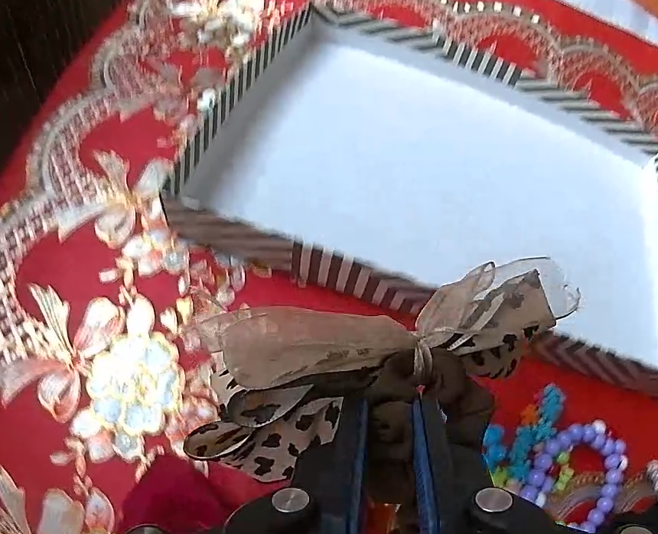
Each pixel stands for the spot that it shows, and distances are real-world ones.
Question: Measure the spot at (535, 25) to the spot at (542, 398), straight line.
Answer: 35.9 cm

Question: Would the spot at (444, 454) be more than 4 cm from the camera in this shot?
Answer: Yes

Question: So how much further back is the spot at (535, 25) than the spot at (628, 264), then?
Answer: 9.5 cm

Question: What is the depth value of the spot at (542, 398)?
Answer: 22.8 cm

